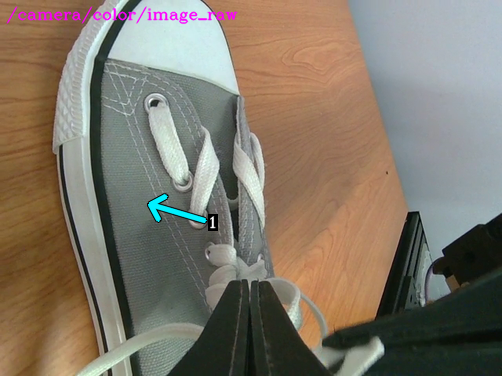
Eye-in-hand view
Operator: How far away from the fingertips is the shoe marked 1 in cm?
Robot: It's 5.6 centimeters.
